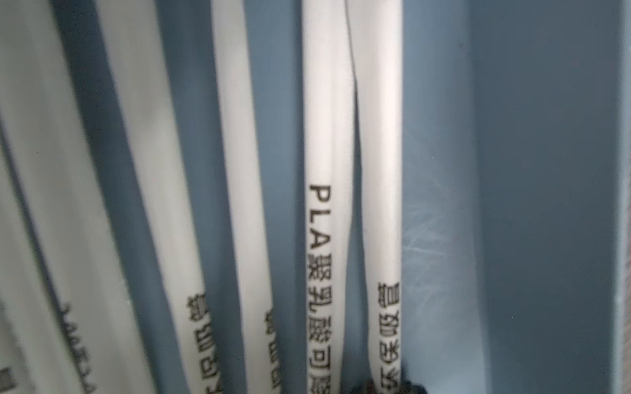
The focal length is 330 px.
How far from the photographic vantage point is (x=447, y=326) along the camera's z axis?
8.8cm

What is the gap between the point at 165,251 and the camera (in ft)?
0.277

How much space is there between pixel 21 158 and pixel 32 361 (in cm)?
4.1

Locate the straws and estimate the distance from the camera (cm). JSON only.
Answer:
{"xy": [378, 189], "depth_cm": 7.7}

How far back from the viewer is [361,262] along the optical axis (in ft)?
0.275

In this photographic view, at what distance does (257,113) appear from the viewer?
0.078m

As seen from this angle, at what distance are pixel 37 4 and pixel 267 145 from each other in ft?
0.153

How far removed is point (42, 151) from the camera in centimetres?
7.9

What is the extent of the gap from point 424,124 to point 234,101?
0.043m

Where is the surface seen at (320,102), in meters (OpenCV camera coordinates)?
(0.002, -0.019, 0.075)

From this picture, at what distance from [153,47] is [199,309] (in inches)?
2.16

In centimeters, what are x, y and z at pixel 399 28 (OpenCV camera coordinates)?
(1.9, -3.4, 7.2)

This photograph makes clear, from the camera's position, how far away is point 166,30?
7.6 centimetres

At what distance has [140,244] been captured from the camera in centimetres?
8.6

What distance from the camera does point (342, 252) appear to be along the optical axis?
0.082m
